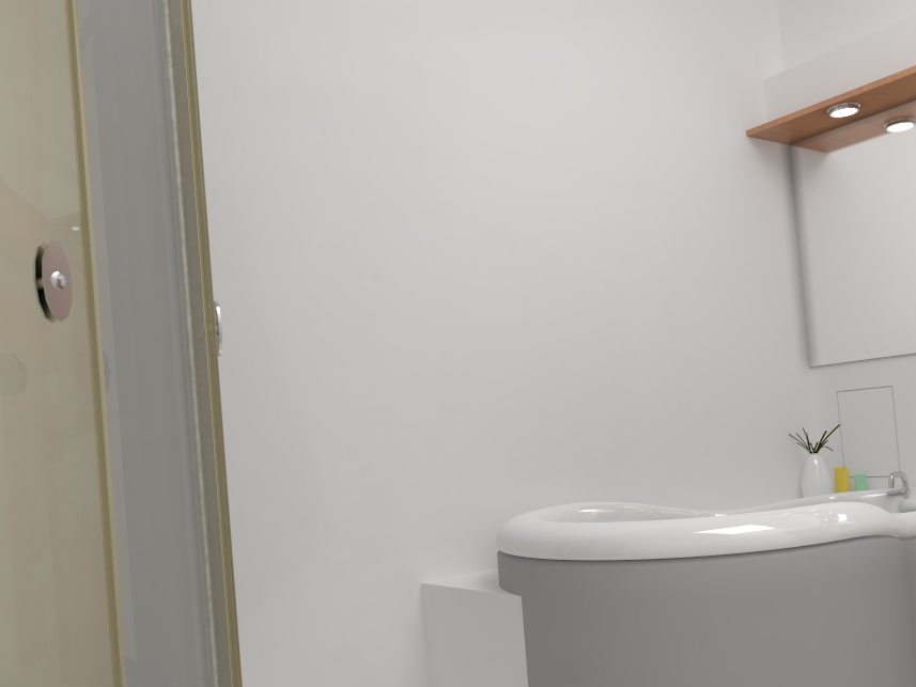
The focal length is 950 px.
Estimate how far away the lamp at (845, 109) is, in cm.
335.6
